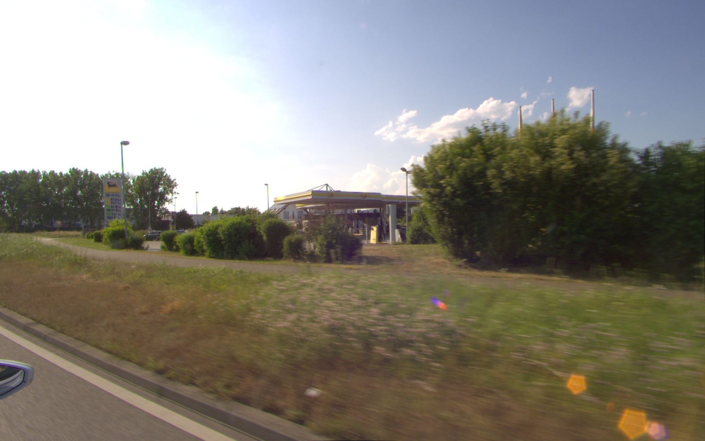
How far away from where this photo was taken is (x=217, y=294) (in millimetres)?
7183

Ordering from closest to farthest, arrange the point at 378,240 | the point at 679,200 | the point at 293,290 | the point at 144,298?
the point at 293,290, the point at 144,298, the point at 679,200, the point at 378,240

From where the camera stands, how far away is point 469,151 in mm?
10364

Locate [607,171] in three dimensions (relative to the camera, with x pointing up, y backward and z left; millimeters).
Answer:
(1260, -8397, -5920)

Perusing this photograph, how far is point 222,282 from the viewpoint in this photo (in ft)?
28.0

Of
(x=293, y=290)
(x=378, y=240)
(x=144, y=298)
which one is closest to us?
(x=293, y=290)

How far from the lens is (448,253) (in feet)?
38.9

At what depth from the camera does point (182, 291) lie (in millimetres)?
7461

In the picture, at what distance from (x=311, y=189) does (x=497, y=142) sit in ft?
146

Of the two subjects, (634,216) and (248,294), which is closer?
(248,294)

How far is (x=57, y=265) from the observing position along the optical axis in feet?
46.5

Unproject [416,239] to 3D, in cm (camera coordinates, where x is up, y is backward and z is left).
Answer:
(-76, -2273, -401)

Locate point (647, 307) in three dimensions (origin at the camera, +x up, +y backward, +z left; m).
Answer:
(-1.05, -4.94, -4.04)

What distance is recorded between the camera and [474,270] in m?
10.7

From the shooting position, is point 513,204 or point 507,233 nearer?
point 513,204

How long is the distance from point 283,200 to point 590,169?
45.5 metres

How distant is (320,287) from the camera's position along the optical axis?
240 inches

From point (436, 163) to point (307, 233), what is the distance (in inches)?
241

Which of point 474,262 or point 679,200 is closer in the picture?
point 679,200

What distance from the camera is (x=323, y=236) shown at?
1334 centimetres

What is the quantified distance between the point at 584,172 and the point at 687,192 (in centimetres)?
230

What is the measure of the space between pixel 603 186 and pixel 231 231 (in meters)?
13.6

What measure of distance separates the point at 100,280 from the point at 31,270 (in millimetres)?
4305
